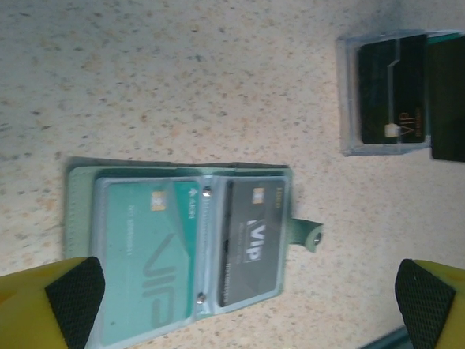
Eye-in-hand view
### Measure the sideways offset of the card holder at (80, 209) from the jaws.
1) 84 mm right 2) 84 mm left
2

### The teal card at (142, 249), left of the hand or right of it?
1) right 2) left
2

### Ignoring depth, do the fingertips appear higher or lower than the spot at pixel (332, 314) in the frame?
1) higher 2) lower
1

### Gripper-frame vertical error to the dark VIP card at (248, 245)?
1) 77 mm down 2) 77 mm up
1

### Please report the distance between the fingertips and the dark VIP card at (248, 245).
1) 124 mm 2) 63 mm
1

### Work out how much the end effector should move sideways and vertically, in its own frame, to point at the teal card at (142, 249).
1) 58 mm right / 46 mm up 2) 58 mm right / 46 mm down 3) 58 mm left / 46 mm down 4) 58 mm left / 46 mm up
3

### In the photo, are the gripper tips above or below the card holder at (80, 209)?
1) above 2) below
2

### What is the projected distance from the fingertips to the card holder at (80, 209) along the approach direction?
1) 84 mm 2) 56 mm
2

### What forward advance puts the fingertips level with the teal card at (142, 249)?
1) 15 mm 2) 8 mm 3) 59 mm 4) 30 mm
3

